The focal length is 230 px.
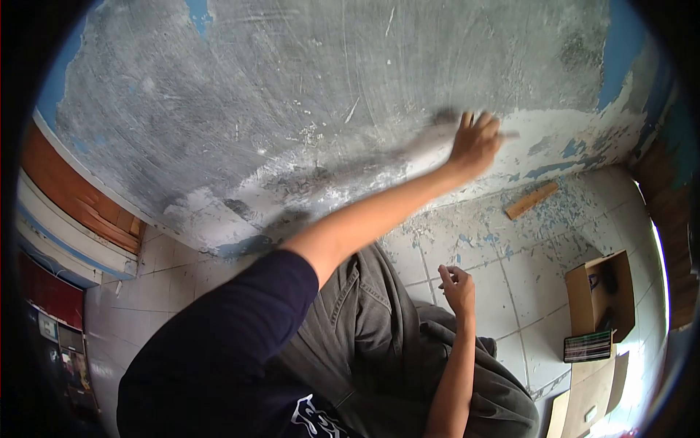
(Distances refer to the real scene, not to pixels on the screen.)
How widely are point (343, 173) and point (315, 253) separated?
9.07 inches

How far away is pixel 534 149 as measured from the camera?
1.410 feet

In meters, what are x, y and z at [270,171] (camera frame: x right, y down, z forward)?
(-0.167, -0.093, 0.382)

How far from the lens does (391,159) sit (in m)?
0.414

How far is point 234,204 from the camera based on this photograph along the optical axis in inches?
17.59

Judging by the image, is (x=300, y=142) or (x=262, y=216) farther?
(x=262, y=216)

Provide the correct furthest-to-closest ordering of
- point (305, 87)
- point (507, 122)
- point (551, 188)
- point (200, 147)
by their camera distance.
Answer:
point (551, 188) > point (507, 122) > point (200, 147) > point (305, 87)

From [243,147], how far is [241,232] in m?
0.312

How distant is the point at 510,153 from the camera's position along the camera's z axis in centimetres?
43.3

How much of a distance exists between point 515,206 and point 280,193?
2.110ft

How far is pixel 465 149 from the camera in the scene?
0.301 meters

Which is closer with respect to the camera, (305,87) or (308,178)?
(305,87)

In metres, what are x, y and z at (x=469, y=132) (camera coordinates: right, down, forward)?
(0.162, -0.135, 0.294)

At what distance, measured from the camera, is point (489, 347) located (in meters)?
0.342

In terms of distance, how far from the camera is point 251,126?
28.5 cm

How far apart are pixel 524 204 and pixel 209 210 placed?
87.1 cm

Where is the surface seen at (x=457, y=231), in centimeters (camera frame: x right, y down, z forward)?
(26.1, 2.5, 57.9)

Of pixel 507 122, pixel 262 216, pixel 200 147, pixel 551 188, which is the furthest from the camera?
pixel 551 188

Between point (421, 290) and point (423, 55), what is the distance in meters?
0.498

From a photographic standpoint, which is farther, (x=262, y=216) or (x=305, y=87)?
(x=262, y=216)

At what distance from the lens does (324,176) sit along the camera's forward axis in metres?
0.426

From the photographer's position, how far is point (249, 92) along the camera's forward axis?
234 mm

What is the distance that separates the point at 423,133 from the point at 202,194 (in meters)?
0.457
